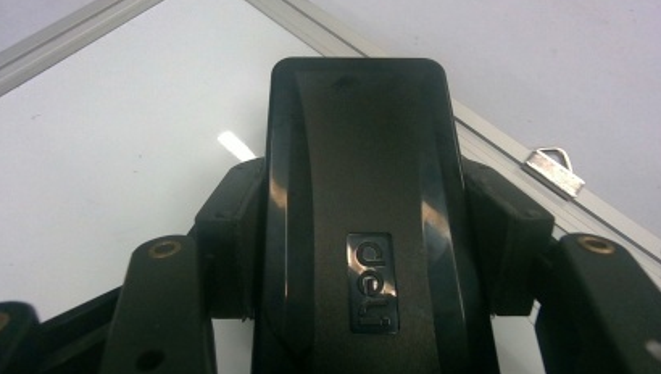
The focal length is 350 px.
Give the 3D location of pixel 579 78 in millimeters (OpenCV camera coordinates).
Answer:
(103, -45, 143)

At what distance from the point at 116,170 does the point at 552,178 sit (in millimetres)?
137

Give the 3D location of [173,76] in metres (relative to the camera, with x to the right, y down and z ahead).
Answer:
(-0.057, -0.040, 0.127)

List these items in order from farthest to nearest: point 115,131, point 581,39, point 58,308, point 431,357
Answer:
point 581,39 → point 115,131 → point 58,308 → point 431,357

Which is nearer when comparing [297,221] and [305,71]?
[297,221]

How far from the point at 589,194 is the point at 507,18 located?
9.2 centimetres

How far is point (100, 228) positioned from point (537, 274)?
114 mm

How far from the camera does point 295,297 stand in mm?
74

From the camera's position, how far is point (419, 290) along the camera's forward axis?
0.244ft

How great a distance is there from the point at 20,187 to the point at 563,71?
20.0 cm

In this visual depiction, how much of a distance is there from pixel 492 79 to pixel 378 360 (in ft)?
0.40

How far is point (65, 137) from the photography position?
113 millimetres

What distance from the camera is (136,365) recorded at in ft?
0.15

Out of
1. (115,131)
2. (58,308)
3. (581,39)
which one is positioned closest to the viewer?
(58,308)

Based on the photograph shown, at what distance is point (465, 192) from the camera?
87mm

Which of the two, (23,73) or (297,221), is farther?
(23,73)

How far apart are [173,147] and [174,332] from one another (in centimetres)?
7.8

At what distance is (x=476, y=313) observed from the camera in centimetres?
7.4

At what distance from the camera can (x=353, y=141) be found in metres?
0.09

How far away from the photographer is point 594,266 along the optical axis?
0.06m

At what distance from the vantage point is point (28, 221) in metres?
0.10

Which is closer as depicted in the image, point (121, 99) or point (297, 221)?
point (297, 221)

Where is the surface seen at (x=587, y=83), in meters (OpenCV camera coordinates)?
(0.106, -0.043, 0.142)
